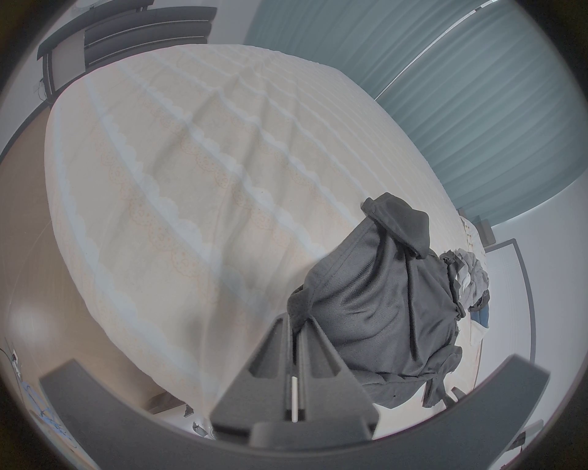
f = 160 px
which is deeper the spot at pixel (259, 192) or the spot at pixel (214, 345)
Format: JSON
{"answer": "spot at pixel (259, 192)"}

how far away is the spot at pixel (423, 182) from the camera in this shot
[centimetres] Roughly is fine. Format: JSON
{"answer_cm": 50}

Find the depth of the spot at pixel (403, 292). [centimetres] Roughly is fine. Format: JSON
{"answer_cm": 20}

Is the spot at pixel (414, 164) nearer the camera than the spot at pixel (373, 344), or is it the reverse? Format: JSON
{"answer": "spot at pixel (373, 344)"}

How far from the camera would you say the spot at pixel (335, 291) is in centimetres? Roughly is fine. Format: JSON
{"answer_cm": 14}

How far are the spot at pixel (403, 292) and the spot at pixel (414, 164) from each other in centimetres? Roughly is fine. Format: JSON
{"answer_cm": 62}

How far is the spot at pixel (373, 344) from the spot at pixel (335, 291) in centimetres? Roughly is fine. Format: JSON
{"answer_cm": 8}

